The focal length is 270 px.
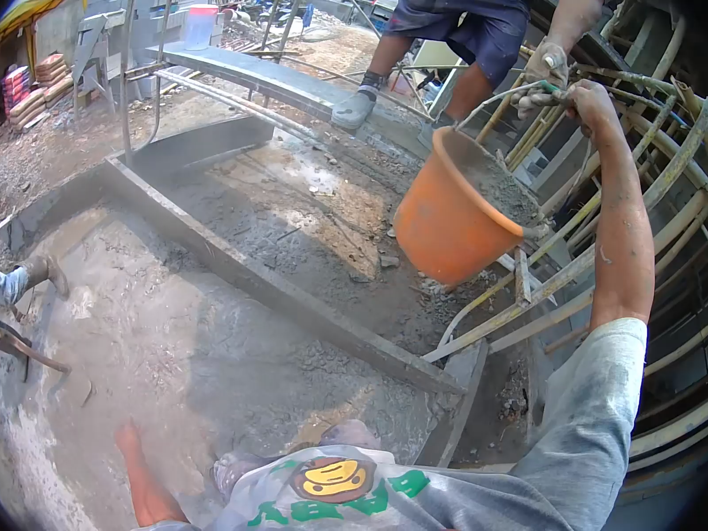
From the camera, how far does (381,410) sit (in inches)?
43.00

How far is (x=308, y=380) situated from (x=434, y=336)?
0.85 metres

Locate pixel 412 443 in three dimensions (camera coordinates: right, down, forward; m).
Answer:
(0.274, 0.803, 1.025)

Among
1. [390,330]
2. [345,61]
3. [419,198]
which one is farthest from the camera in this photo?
[345,61]

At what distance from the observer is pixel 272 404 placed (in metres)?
1.01

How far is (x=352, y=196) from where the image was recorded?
6.433 ft

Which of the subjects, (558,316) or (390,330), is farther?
(390,330)

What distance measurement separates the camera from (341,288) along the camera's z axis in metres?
1.51

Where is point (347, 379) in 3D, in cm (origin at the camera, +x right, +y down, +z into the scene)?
(-2.5, 51.0, 115.6)

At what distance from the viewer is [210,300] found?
114.0cm

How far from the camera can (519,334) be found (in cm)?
110.3

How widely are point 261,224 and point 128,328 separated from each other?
954mm

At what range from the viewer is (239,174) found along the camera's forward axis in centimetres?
166.8

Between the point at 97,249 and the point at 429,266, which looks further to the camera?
the point at 97,249

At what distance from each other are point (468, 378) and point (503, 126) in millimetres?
1978

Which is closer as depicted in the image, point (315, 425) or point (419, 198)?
point (419, 198)

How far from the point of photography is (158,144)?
112.1 cm

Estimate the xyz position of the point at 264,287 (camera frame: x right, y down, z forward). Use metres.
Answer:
(-0.369, 0.091, 1.082)

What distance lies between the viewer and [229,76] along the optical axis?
757mm

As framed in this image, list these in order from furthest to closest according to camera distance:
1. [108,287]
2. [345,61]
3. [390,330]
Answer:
[345,61] > [390,330] > [108,287]

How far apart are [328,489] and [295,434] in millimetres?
871

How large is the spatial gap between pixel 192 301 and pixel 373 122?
1076 mm

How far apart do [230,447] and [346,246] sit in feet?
4.24
